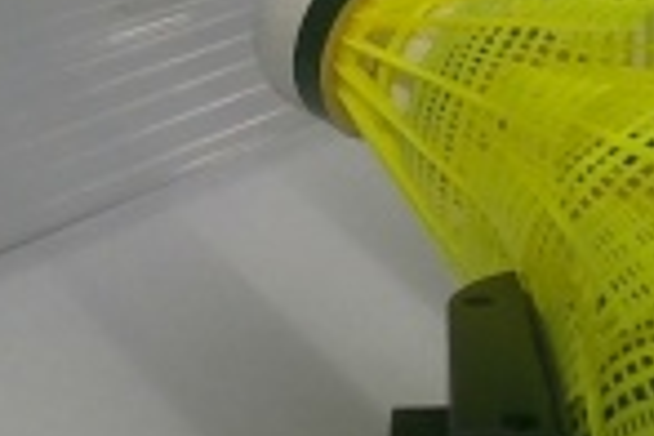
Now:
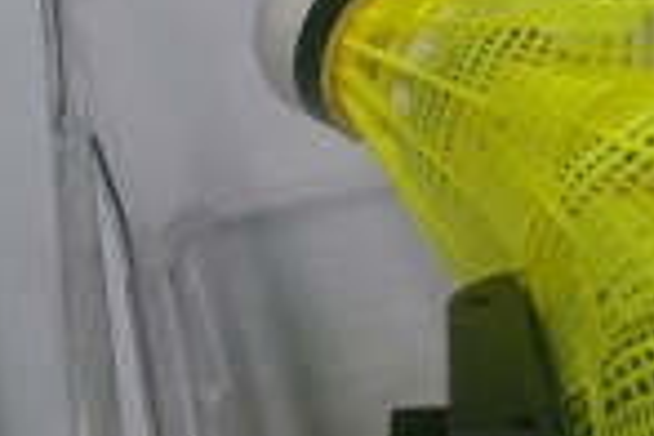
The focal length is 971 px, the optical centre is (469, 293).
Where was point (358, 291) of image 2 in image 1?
out of view
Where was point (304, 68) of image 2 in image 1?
on the gripper
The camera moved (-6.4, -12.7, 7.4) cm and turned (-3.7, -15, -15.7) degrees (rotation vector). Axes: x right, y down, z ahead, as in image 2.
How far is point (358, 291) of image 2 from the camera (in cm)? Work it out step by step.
In image 1: out of view, so can't triangulate
Estimated depth ≈ 19.8 cm
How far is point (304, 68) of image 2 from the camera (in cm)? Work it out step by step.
In image 1: it moves with the camera, so can't triangulate
Estimated depth ≈ 13.2 cm
